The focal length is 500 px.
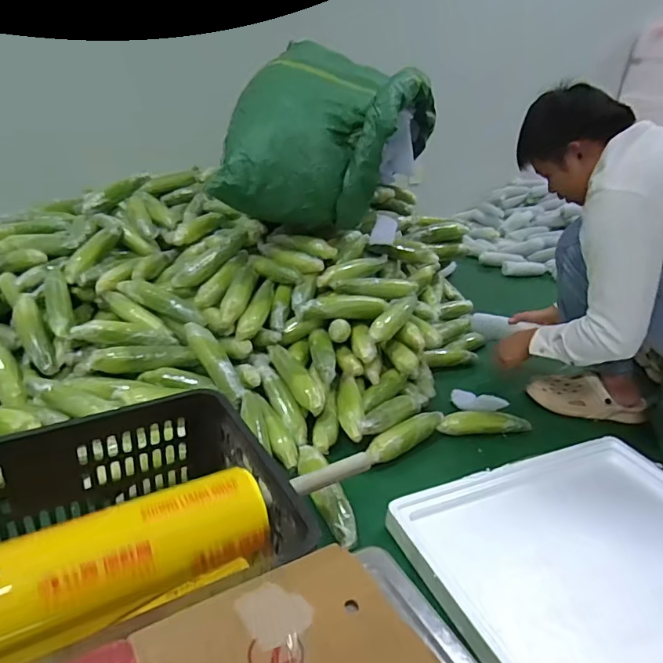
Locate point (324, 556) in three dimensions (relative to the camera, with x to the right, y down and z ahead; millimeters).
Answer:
(-6, 212, 470)

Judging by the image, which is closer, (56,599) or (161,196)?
(56,599)

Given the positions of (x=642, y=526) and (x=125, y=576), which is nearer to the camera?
(x=125, y=576)

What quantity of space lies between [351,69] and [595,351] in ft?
3.001

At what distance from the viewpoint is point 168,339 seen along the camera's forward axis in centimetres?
115.7

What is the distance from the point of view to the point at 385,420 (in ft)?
3.411

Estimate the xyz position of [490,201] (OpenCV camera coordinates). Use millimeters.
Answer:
(818, -669, 2548)

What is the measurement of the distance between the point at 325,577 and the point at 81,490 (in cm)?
41.7

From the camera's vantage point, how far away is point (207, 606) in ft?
1.356

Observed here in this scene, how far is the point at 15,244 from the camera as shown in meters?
1.341

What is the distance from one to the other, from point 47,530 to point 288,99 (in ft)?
3.312

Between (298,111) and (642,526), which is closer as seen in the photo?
(642,526)

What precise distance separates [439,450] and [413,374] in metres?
0.204

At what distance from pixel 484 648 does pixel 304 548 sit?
33.3 centimetres

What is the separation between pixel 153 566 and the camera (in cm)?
47.7

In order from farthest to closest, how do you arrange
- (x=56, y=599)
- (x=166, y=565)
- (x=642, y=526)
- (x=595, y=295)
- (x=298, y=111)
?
(x=298, y=111) > (x=595, y=295) > (x=642, y=526) > (x=166, y=565) > (x=56, y=599)

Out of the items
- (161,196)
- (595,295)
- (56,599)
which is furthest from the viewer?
(161,196)

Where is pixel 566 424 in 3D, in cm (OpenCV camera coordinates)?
(57.6, 22.7, 121.5)

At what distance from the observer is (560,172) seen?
44.41 inches

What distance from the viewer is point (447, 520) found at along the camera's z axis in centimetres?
83.5

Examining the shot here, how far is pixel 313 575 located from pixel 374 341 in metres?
0.748

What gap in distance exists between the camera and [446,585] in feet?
2.377

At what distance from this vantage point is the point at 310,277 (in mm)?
1268
